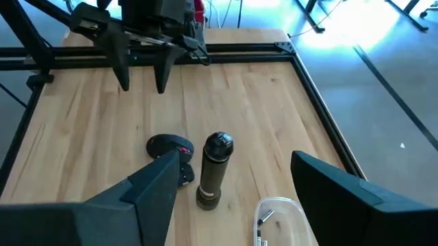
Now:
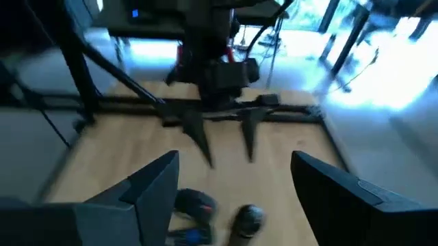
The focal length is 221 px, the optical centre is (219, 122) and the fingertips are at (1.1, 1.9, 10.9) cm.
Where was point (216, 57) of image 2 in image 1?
out of view
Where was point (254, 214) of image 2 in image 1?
[225, 140]
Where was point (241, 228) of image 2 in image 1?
[213, 154]
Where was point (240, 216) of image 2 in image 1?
[210, 143]
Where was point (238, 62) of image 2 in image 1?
out of view
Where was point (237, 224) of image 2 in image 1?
[208, 151]
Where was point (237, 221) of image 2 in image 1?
[207, 148]
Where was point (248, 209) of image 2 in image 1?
[218, 136]
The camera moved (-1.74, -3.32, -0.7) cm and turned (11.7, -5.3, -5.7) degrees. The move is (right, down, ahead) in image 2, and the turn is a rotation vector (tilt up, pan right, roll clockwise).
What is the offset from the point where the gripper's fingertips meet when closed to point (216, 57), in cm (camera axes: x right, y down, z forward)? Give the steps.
Same point in image 1: out of view, so can't triangulate
Estimated depth ≈ 33.7 cm
Right of the camera ≈ -0.4 cm
Down from the camera ≈ -10.1 cm
Offset = (right, down, depth) − fingertips = (-0.4, -10.1, 33.7) − (1.1, 1.9, 10.9) = (-1.5, -12.0, 22.8) cm
Between the fingers? no
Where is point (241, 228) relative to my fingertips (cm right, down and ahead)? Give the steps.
Same point in image 1: (213, 154)
Lens distortion: small
With the camera's turn undone = (213, 154) rotated by (-11.7, 5.3, 5.7) degrees = (228, 202)
Shift in y = 202 − 228 = -26 px
Pixels from centre = 202 − 122 = 80 px
Depth = (focal length × move down − pixels from centre × move ahead) / shift = (221 × (-3.32) − 80 × (-0.7)) / (-26) = (-733.72 − (-56)) / (-26) = -677.72 / (-26) = 26.1 cm
Right of the camera = (x − centre x) × depth / focal length = (241 − 219) × 26.1 / 221 = 2.6 cm
Down from the camera = (y − centre y) × depth / focal length = (228 − 122) × 26.1 / 221 = 12.5 cm
Offset = (right, down, depth) − fingertips = (2.6, 12.5, 26.1) − (1.1, 1.9, 10.9) = (1.5, 10.6, 15.2) cm
Between the fingers? no
